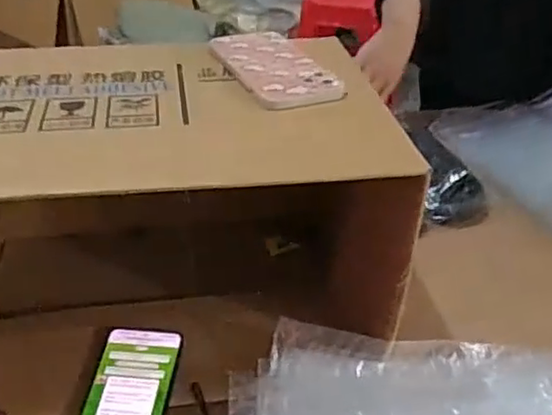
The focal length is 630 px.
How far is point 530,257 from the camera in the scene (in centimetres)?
79.3

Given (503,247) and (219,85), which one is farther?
(503,247)

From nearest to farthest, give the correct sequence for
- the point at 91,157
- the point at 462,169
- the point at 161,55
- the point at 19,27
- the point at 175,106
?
the point at 91,157 → the point at 175,106 → the point at 161,55 → the point at 462,169 → the point at 19,27

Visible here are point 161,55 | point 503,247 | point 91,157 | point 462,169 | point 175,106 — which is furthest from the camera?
point 462,169

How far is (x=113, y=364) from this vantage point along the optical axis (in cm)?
59.7

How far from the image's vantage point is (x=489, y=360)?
623mm

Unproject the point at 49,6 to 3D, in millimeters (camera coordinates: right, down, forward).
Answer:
(-759, -672, 2107)

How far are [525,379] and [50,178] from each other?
47.5 cm

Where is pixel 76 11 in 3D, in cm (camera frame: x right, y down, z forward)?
(-60.9, -59.8, 192.8)

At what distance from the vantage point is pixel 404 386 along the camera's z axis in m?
0.60

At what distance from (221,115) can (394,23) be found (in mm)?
511

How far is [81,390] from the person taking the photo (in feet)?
1.90

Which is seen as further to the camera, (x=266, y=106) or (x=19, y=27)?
(x=19, y=27)

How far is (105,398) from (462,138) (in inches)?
30.07

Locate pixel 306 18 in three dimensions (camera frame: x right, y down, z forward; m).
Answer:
(0.131, -0.801, 2.678)

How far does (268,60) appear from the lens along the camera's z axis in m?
0.63

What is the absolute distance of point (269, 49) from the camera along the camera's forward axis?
2.151 feet

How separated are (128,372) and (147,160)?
0.705 ft

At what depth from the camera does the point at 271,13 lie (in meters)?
2.86

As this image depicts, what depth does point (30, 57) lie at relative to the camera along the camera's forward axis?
2.129 ft

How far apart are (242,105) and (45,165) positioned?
17.7 cm

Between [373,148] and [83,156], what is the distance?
231 millimetres

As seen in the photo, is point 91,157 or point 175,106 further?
point 175,106
